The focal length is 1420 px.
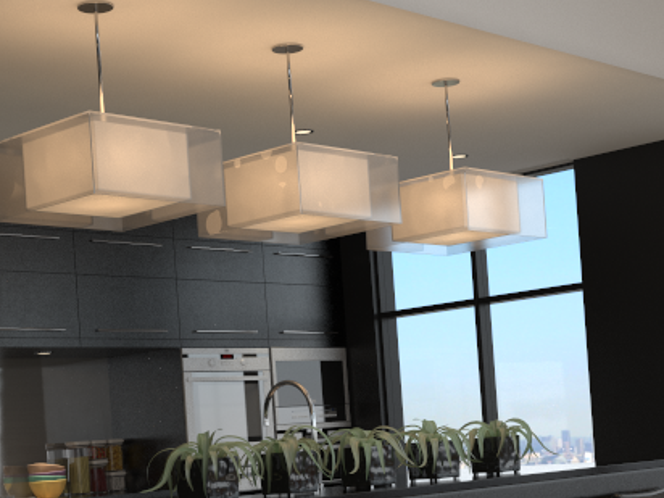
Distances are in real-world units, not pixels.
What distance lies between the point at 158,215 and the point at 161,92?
3.84 ft

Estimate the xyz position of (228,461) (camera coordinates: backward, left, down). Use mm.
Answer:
(-4507, 333, 679)

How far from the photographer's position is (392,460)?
509 cm

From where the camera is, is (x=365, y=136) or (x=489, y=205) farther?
(x=365, y=136)

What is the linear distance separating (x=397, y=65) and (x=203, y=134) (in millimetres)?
1372

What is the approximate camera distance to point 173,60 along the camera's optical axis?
5.55 m

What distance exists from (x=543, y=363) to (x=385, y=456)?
135 inches

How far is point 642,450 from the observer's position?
25.4 ft

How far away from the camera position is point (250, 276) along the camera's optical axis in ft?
28.6

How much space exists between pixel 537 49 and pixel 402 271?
3481 millimetres

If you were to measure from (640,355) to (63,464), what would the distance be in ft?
11.1

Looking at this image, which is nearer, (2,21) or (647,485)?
(2,21)

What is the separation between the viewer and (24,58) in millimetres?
5384

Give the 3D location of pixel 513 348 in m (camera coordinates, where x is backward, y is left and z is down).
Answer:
(-8.49, -1.08, 0.60)

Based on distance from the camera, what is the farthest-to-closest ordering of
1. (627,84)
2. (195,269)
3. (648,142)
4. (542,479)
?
(195,269) > (648,142) > (627,84) > (542,479)

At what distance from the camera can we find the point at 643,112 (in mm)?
7068

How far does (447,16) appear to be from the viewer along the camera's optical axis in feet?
17.4

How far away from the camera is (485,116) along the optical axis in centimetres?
692

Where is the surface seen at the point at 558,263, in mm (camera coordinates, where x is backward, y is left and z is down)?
(-8311, -1311, 89)

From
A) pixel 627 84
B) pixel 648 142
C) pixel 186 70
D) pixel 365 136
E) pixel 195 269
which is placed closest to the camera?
pixel 186 70

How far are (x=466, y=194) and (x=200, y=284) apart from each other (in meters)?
3.00

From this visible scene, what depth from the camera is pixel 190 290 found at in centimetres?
835

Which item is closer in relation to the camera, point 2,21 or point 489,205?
point 2,21
